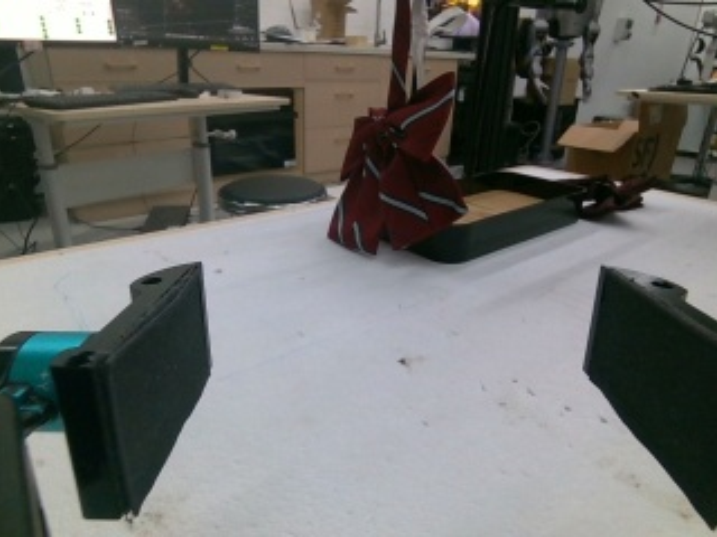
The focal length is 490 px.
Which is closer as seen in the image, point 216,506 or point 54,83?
point 216,506

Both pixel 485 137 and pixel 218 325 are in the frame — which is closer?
pixel 218 325

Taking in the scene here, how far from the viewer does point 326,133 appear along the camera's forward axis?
2.940 m

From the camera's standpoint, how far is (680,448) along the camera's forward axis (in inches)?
2.99

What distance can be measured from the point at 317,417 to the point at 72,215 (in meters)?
2.551

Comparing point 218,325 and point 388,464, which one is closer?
point 388,464

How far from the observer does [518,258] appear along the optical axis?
367mm

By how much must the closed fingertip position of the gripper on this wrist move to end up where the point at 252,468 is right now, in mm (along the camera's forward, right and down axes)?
(59, -46, 64)

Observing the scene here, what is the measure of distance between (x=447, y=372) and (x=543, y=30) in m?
3.617

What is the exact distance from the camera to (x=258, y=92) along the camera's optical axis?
257.5 centimetres

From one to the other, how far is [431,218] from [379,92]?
298.0 centimetres

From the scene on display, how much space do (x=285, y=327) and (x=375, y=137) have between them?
0.167 metres

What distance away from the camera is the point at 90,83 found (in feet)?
6.920

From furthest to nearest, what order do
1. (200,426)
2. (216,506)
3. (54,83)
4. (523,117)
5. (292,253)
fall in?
(523,117)
(54,83)
(292,253)
(200,426)
(216,506)

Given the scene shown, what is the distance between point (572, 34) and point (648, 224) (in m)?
3.182

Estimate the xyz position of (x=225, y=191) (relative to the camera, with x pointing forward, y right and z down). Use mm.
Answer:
(1366, -376, -218)

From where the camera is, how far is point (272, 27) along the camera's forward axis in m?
2.654

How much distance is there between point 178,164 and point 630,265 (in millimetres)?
1835

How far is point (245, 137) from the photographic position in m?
2.678

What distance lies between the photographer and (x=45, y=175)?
1.508 meters

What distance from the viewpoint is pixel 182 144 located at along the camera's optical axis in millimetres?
2394

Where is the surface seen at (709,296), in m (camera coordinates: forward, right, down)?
(0.319, 0.229, 0.018)

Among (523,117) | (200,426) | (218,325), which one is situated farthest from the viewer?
(523,117)

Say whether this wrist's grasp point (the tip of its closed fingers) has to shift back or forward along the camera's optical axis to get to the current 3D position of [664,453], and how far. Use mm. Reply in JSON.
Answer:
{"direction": "back", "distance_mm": 34}

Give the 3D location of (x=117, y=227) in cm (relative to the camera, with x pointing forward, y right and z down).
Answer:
(226.6, -113.5, -19.6)

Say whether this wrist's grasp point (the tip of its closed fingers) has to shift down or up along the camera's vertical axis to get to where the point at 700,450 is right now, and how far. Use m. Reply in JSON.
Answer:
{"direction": "down", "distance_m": 0.019}

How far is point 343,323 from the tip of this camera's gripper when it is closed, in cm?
15.9
